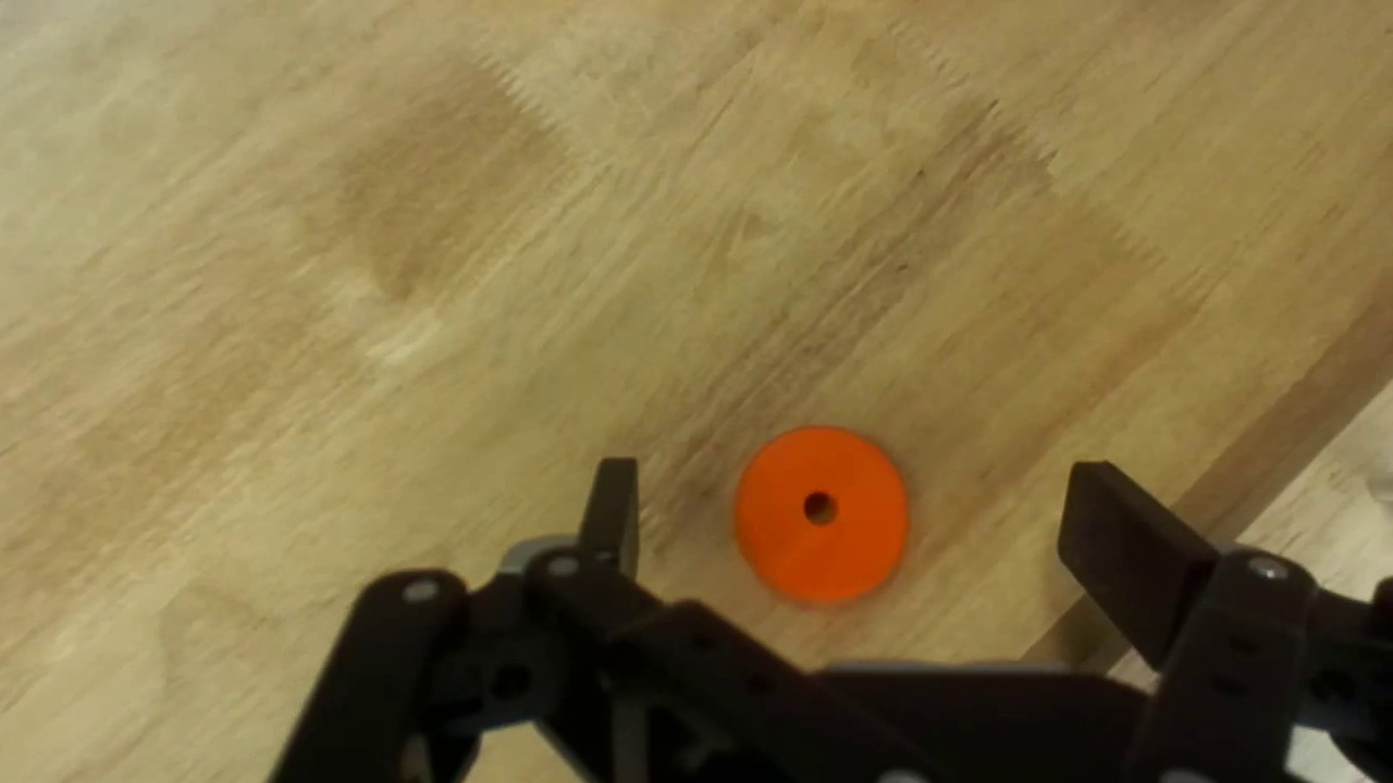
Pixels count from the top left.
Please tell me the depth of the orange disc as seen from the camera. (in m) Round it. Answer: 0.17 m
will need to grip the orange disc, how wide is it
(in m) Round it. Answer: 0.04 m
